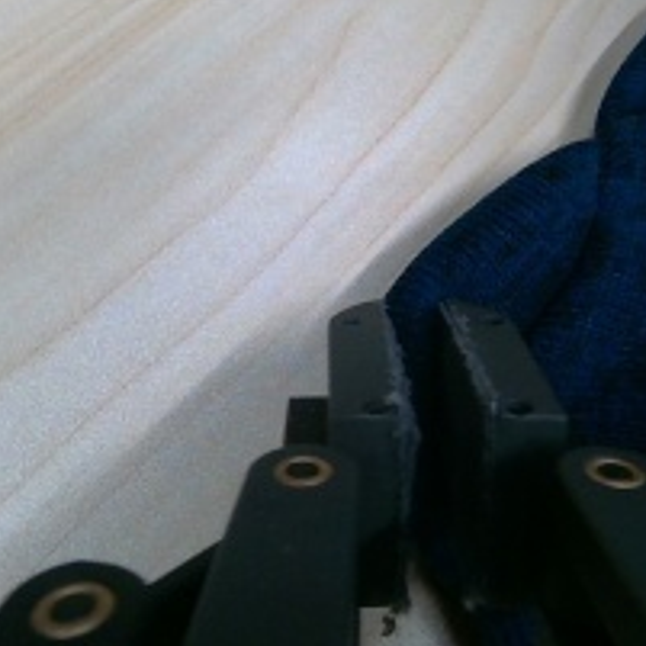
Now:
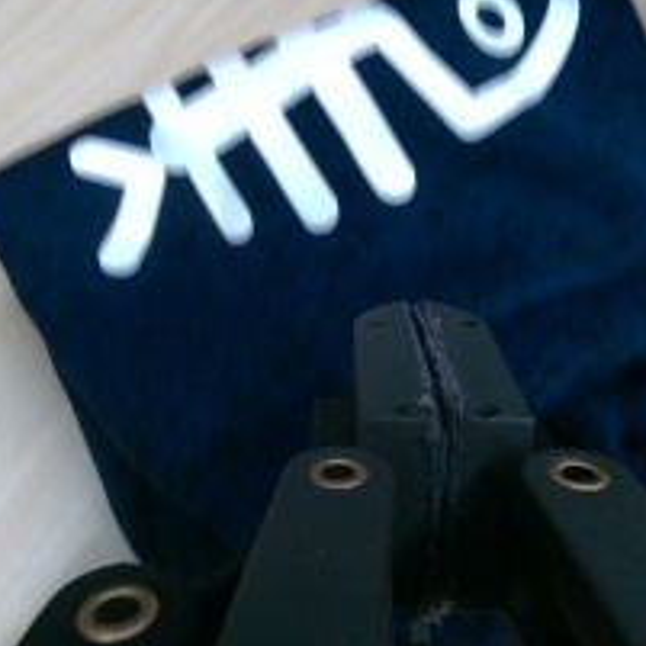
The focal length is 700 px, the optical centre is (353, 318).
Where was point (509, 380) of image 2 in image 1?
on the gripper
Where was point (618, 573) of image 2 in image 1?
on the gripper
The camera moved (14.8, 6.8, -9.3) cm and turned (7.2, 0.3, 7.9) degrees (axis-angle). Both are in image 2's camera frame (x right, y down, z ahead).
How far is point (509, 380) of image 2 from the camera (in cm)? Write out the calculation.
Same point in image 1: it moves with the camera, so can't triangulate
Depth by eye ≈ 9.0 cm
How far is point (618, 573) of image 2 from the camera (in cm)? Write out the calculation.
Same point in image 1: it moves with the camera, so can't triangulate
Depth by eye ≈ 5.8 cm
